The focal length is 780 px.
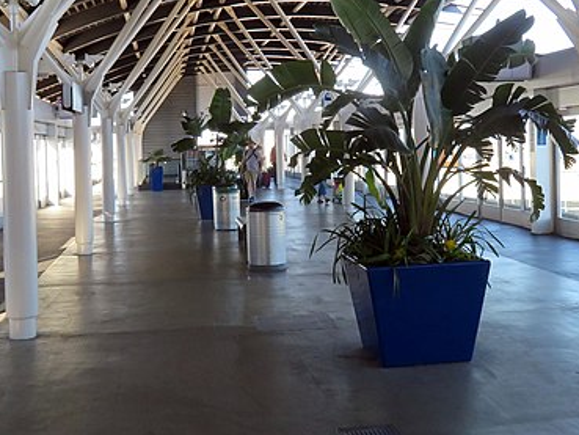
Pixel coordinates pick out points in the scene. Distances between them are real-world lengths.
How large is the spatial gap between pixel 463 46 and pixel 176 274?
727cm

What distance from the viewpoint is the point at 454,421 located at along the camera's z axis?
5776 millimetres

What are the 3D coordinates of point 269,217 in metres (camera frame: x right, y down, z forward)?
(-0.34, -0.01, 12.99)

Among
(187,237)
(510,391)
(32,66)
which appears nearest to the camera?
(510,391)

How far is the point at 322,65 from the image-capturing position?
25.2ft

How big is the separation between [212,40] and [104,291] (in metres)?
30.1

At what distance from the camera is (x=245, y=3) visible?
26.8 meters

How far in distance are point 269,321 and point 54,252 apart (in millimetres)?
8605

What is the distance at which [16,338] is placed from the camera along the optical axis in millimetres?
8712

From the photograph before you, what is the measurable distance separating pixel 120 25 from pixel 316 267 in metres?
13.4

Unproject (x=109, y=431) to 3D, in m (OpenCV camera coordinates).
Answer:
(-1.29, 1.52, 5.76)

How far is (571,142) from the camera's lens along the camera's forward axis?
7239 millimetres

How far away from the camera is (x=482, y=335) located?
825 centimetres

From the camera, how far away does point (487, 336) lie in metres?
8.19

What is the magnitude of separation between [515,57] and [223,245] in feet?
34.1

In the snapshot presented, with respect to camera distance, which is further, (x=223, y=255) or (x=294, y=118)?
(x=294, y=118)

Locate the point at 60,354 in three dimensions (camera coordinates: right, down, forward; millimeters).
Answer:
(-2319, 1369, 8075)

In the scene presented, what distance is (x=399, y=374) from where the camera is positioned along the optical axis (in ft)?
22.9

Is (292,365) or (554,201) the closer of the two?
(292,365)

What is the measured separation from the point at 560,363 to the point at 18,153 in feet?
19.7

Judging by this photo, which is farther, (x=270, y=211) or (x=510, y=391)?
(x=270, y=211)

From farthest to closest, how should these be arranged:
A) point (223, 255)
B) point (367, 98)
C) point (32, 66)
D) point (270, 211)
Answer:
point (223, 255), point (270, 211), point (32, 66), point (367, 98)

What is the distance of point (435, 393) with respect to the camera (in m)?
6.43
